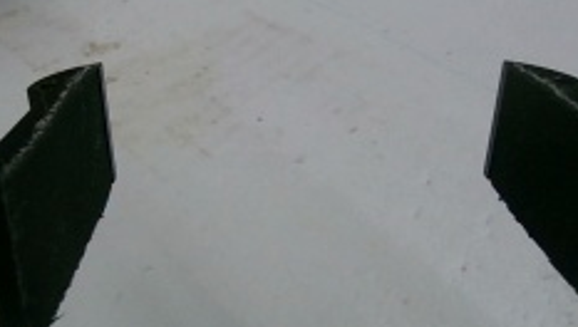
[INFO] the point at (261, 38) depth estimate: 302 millimetres.
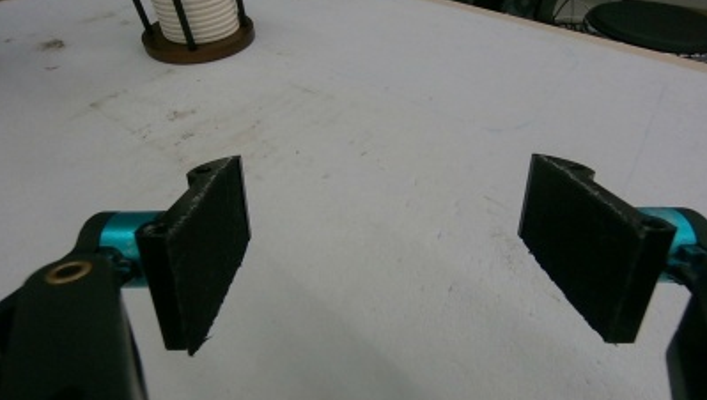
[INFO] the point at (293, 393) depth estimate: 153 millimetres.
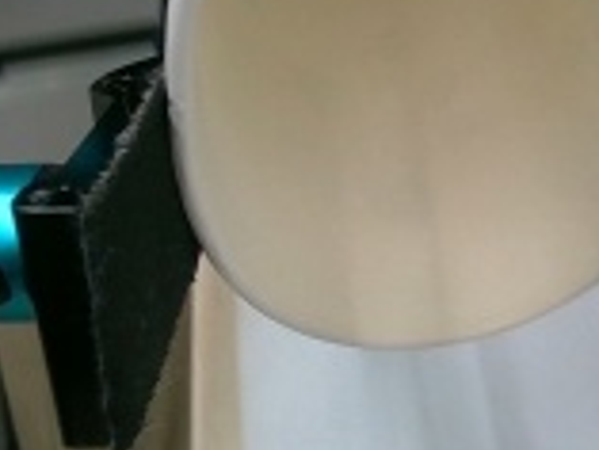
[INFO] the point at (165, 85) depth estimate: 91 millimetres.
